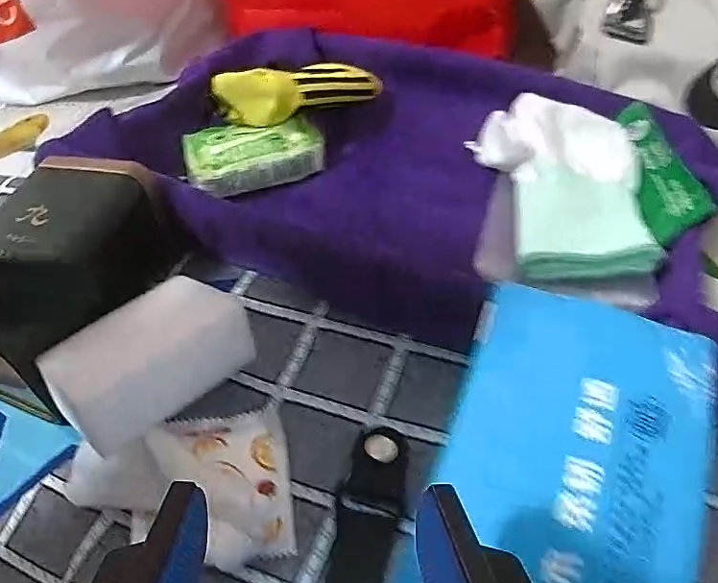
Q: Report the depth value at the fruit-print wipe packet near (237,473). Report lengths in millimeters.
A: ~217 millimetres
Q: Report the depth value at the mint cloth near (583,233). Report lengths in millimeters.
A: ~270 millimetres
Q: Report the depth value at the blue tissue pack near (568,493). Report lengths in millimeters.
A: ~153 millimetres
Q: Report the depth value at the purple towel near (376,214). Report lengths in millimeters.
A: ~318 millimetres
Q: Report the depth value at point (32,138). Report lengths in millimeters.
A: ~437 millimetres
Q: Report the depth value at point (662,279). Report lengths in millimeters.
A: ~255 millimetres
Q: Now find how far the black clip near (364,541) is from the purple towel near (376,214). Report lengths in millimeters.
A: ~175 millimetres
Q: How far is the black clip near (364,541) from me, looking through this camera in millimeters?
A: ~206 millimetres
